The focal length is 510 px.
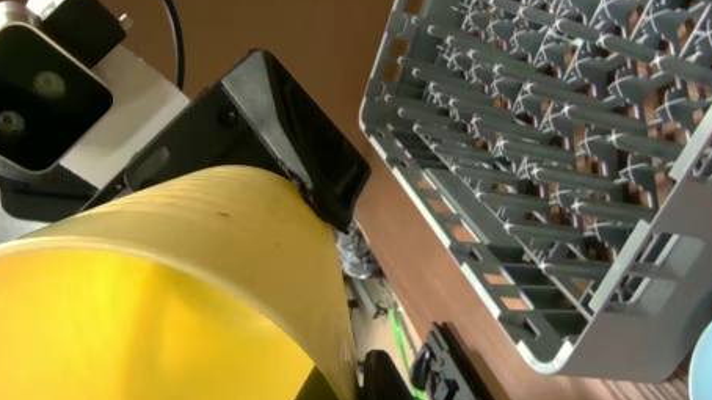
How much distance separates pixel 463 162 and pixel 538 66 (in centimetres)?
12.4

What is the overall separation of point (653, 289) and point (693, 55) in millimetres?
176

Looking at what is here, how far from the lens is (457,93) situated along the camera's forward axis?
0.582 m

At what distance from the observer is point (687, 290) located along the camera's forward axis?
326mm

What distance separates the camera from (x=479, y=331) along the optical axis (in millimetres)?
586

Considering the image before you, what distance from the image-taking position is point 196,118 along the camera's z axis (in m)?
0.180

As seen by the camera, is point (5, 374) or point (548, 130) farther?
point (548, 130)

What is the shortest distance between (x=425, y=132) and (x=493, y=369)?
0.276 m

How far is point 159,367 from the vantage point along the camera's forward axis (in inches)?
5.29

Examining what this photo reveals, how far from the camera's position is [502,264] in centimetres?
46.9

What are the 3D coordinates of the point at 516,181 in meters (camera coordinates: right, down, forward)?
(0.164, -0.020, 0.520)

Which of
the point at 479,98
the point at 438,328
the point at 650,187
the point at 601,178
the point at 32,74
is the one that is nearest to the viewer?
the point at 32,74

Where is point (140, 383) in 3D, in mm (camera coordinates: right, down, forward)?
(-54, 46, 129)

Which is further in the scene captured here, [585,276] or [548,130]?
[548,130]

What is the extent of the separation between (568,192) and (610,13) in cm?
16.0

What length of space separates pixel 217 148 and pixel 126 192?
36 mm

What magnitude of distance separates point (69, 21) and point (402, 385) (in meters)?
0.168

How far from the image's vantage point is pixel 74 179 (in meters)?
0.250

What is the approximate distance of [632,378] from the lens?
36.4 cm

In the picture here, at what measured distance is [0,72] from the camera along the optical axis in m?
0.160

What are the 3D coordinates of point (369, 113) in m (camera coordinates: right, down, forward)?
(0.020, -0.125, 0.735)

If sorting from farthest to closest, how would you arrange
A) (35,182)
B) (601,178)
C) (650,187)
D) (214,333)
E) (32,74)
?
(601,178) > (650,187) > (35,182) > (32,74) > (214,333)
